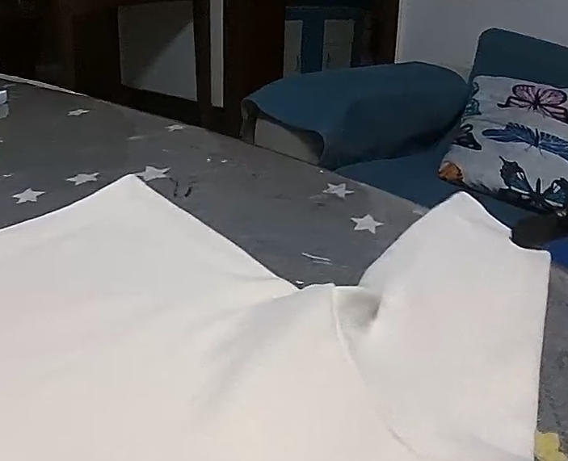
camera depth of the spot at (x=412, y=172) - 4.6 ft.
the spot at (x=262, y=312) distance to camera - 0.9 ft.
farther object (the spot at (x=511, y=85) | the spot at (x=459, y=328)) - The spot at (x=511, y=85).
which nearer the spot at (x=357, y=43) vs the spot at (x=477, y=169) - The spot at (x=477, y=169).
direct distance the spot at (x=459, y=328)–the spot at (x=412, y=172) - 3.9 ft.
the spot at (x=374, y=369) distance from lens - 0.8 ft.
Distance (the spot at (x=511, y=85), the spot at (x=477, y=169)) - 1.2 ft.
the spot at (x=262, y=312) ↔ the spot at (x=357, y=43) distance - 11.5 ft.
